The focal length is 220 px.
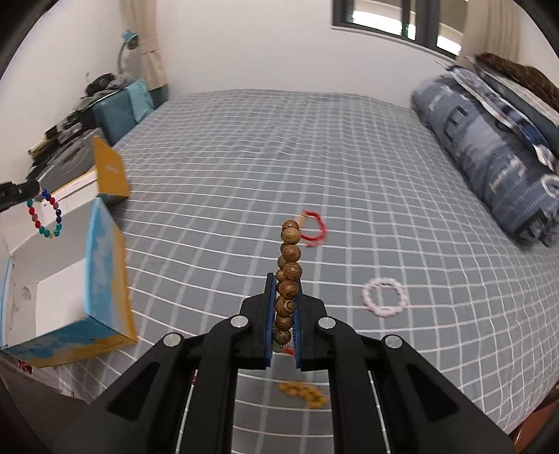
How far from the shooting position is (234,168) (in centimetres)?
54.5

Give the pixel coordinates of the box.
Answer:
(70, 279)

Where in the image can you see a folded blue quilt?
[488,167]

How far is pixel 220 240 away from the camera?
36.7 cm

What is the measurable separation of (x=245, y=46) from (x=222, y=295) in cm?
115.0

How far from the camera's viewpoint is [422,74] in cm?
72.4

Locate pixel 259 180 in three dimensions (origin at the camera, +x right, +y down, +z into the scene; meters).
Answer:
(-0.062, -0.112, 0.504)

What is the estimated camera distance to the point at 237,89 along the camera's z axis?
0.967 metres

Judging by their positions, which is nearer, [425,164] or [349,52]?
[425,164]

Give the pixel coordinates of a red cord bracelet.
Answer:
(314, 228)

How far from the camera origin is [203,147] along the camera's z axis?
2.109 feet

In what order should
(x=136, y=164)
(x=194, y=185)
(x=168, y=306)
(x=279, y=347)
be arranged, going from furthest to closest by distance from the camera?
(x=136, y=164), (x=194, y=185), (x=168, y=306), (x=279, y=347)

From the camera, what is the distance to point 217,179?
0.508 m

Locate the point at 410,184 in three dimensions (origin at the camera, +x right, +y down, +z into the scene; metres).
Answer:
(0.345, -0.118, 0.512)

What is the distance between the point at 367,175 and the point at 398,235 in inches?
8.71

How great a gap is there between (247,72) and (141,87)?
605mm

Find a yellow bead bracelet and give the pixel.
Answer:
(304,390)

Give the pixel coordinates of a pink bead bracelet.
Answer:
(384, 296)

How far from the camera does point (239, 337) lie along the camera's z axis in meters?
0.068

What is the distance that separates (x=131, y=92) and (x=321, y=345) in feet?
4.318

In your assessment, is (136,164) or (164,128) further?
(164,128)

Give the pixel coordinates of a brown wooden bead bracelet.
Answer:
(289, 276)

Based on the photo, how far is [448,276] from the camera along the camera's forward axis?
305mm
